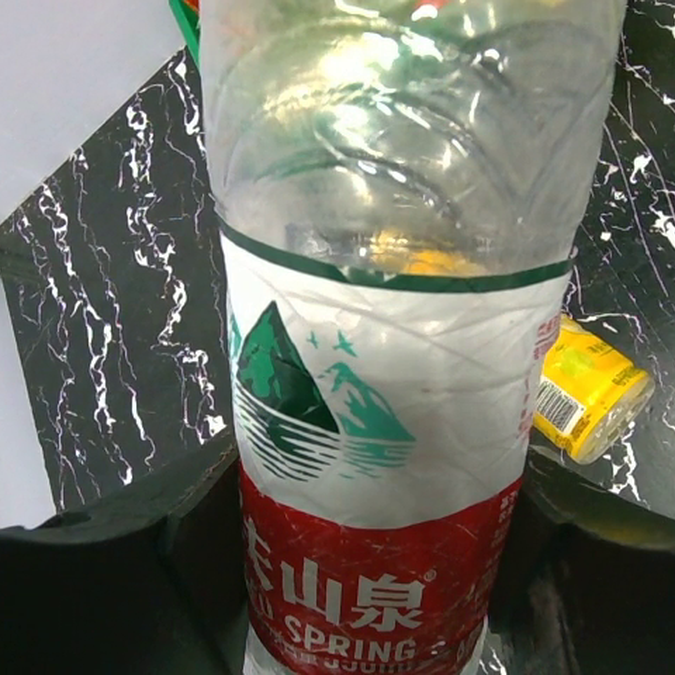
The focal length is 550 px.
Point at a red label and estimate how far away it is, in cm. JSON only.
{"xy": [345, 598], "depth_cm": 8.5}
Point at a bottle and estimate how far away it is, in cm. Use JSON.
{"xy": [405, 146], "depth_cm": 6.3}
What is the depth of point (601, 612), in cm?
6.1
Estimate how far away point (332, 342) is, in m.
0.069
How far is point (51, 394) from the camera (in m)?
0.614
